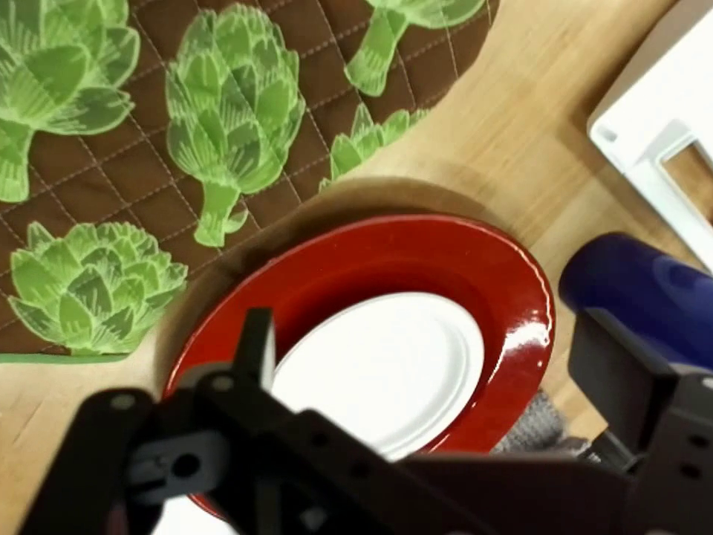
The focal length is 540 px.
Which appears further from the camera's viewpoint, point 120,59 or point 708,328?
point 708,328

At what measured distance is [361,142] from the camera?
236mm

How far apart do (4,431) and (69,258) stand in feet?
0.441

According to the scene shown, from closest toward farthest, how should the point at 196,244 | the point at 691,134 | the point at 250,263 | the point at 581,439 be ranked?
the point at 196,244
the point at 250,263
the point at 691,134
the point at 581,439

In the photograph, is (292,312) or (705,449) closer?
(705,449)

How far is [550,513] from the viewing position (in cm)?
8.4

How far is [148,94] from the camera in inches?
7.97

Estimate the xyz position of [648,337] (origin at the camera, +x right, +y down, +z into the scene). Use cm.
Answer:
(16.3, 3.9, 31.6)

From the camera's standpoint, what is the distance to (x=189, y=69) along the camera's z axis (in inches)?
7.95

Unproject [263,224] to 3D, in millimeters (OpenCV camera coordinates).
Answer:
(-43, -20, 249)

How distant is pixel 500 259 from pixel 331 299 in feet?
0.330

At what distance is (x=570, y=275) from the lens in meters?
0.372

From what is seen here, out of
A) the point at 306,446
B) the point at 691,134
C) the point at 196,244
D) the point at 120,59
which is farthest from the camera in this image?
the point at 691,134

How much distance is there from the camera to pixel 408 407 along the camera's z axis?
372 mm

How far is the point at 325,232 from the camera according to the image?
26.9 centimetres

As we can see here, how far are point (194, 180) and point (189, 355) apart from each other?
0.099 m

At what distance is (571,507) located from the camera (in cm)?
8.6

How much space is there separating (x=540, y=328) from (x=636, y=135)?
0.421ft

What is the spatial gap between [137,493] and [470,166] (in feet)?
0.843

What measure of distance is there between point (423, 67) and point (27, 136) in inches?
6.19

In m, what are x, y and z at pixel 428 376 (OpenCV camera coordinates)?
(0.047, 0.072, 0.362)

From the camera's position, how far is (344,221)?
297mm

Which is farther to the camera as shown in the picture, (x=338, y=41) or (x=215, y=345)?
(x=215, y=345)
